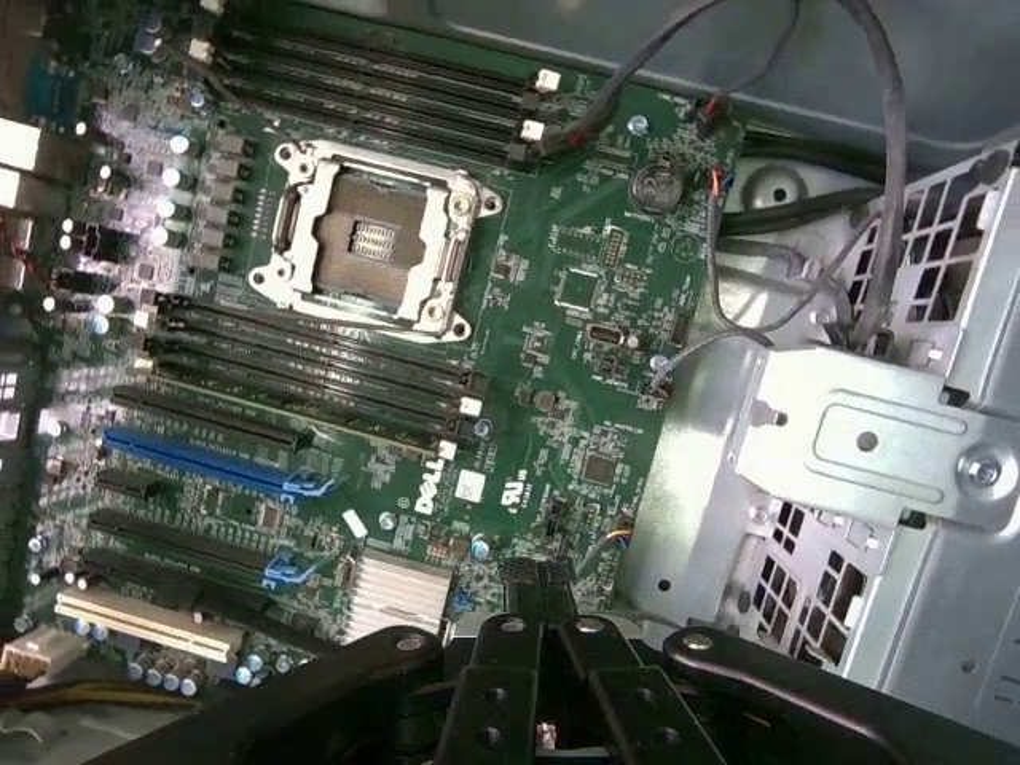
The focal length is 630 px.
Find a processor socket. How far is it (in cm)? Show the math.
Position in the image: (373, 227)
Endpoints: (277, 219), (465, 262)
Size in the image = √((465 − 277)² + (262 − 219)²) = 193 px
Actual size ≈ 8.6 cm
Distance = focal length × actual size ÷ size in the image = 630 × 8.6 ÷ 193 = 28.1 cm
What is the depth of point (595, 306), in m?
0.28
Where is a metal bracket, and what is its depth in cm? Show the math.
Position in the image: (845, 434)
Endpoints: (862, 520), (902, 368)
Size in the image = √((902 − 862)² + (520 − 368)²) = 157 px
Actual size ≈ 4.9 cm
Distance = focal length × actual size ÷ size in the image = 630 × 4.9 ÷ 157 = 19.7 cm
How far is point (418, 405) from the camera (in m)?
0.28
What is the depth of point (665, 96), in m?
0.27
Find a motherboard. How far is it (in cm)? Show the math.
Position in the image: (356, 335)
Endpoints: (37, 324), (667, 399)
Size in the image = √((667 − 37)² + (399 − 324)²) = 634 px
Actual size ≈ 29.7 cm
Distance = focal length × actual size ÷ size in the image = 630 × 29.7 ÷ 634 = 29.5 cm
